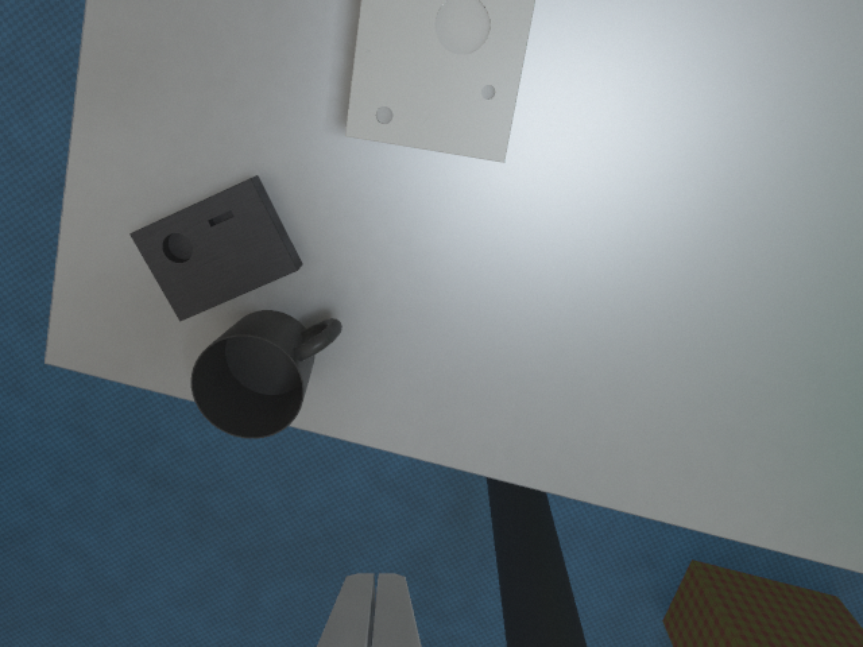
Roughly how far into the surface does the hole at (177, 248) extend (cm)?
1.1 cm
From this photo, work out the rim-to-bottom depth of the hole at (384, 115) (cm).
0.5 cm
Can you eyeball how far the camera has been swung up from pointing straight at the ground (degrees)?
18°
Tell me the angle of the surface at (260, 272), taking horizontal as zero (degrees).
0°
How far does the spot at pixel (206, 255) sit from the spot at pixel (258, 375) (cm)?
9.7 cm
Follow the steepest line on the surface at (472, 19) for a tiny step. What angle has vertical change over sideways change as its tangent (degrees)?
0°
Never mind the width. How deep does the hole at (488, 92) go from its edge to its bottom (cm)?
0.5 cm
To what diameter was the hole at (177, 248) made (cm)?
2.1 cm
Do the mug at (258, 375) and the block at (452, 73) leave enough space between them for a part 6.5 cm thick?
Yes
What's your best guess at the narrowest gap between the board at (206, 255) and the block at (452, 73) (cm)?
7.4 cm
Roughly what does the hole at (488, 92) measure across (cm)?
0.8 cm
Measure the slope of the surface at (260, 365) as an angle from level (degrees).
0°
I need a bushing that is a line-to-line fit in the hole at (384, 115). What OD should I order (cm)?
1.0 cm
